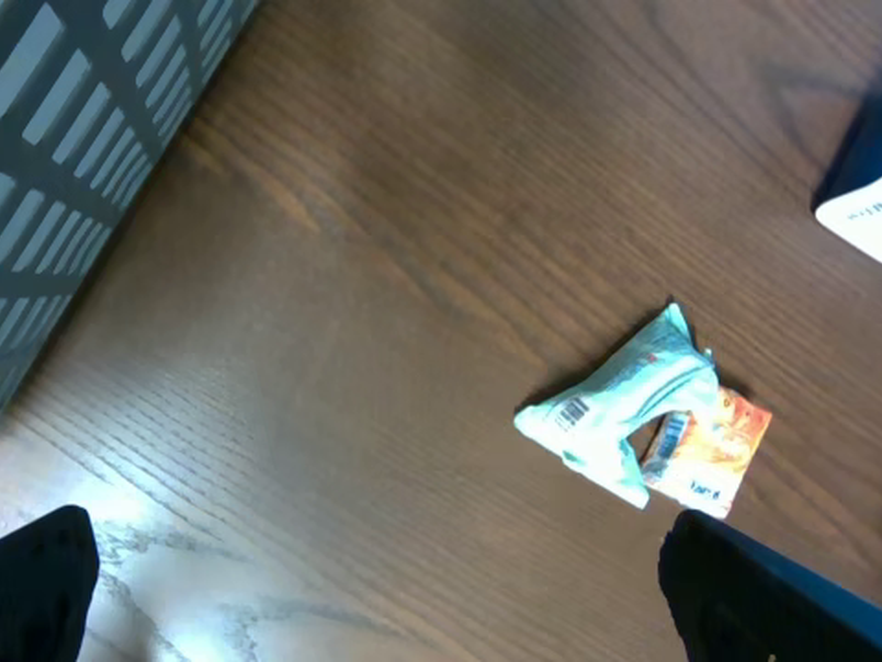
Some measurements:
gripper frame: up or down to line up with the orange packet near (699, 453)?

down

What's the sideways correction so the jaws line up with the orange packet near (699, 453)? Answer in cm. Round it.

right 20 cm

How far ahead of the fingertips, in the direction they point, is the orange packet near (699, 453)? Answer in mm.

222 mm

